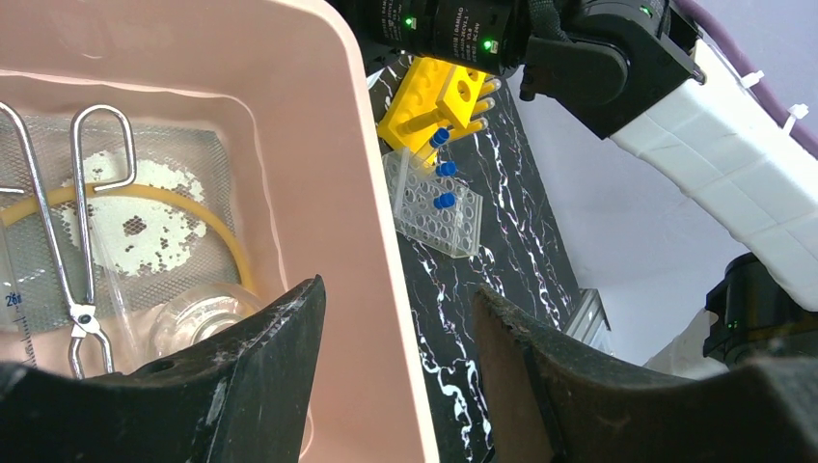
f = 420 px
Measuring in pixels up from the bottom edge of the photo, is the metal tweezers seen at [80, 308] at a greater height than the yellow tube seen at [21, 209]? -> no
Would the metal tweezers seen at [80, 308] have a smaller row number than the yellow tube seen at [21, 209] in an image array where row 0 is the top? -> no
